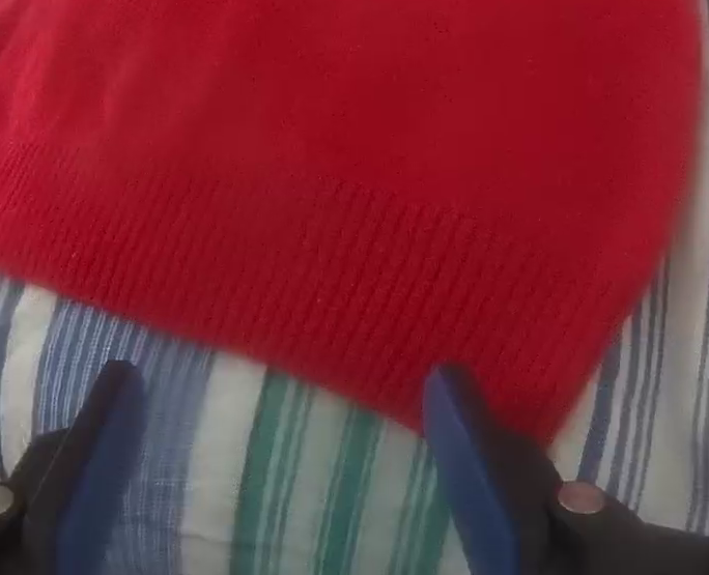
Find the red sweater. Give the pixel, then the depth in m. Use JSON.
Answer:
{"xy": [304, 36], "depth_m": 0.171}

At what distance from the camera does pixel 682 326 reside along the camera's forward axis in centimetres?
12.0

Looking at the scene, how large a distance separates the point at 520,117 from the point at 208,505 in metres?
0.12

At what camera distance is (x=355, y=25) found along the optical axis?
0.17m

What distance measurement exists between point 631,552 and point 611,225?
0.08 metres

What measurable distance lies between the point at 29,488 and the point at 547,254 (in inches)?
4.24

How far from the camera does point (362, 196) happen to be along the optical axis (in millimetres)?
149

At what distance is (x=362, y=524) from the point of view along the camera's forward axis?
0.449 ft

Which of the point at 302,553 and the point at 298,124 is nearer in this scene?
the point at 302,553

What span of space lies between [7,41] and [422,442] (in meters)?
0.23

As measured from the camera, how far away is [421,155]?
0.15 m

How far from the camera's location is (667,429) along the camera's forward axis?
116 mm

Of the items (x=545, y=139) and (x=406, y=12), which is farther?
(x=406, y=12)

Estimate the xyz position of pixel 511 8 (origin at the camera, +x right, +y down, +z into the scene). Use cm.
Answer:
(4.3, -7.1, 15.3)

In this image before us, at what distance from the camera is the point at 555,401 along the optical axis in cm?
12.6

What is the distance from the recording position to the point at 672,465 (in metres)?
0.11

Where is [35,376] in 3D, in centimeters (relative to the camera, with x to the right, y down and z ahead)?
(-9.0, 2.8, 16.6)
